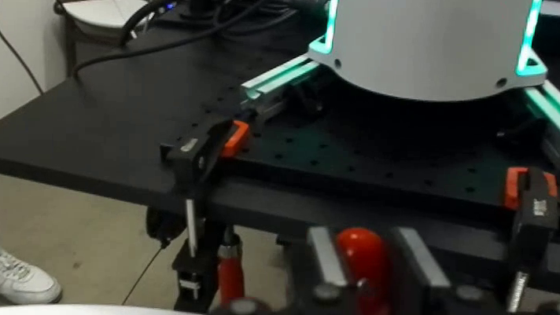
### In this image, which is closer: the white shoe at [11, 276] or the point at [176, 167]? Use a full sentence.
Between the point at [176, 167] and the white shoe at [11, 276], the nearer to the camera turns out to be the point at [176, 167].

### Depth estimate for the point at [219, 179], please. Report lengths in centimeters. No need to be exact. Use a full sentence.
The z-distance from the camera to the point at [219, 179] is 39cm.

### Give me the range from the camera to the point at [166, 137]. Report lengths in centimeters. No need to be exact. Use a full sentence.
From the lens, the point at [166, 137] is about 45cm away.

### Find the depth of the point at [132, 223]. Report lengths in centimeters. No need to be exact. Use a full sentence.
The point at [132, 223] appears at a camera distance of 171cm.

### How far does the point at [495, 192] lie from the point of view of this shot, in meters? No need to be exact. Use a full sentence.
From the lens, the point at [495, 192] is about 0.37m away.

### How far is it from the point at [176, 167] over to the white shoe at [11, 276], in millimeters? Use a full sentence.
The point at [176, 167] and the white shoe at [11, 276] sit about 1238mm from each other.

